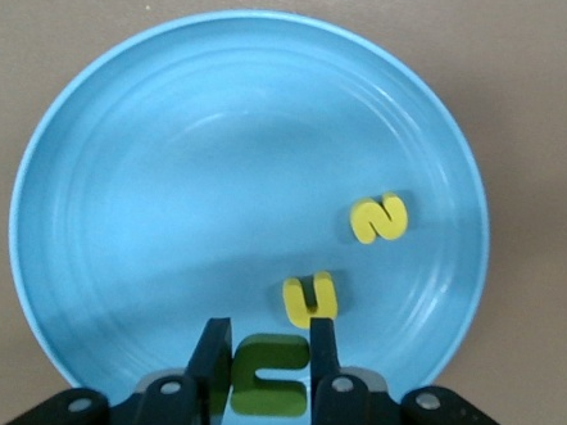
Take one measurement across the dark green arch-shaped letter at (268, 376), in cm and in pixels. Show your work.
Real size ≈ 2.3 cm
Opposite edges: (267, 416), (271, 334)
Apparent size = √((271 − 267)² + (416 − 334)²) = 82 px
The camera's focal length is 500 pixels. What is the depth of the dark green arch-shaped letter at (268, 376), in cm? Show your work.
Depth = focal length × real size / apparent size = 500 × 2.3 / 82 = 14.0 cm
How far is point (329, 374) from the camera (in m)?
0.123
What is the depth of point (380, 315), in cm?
23.0
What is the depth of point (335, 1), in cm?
20.9
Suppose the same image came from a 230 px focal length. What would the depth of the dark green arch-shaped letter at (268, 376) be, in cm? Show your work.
Depth = focal length × real size / apparent size = 230 × 2.3 / 82 = 6.5 cm
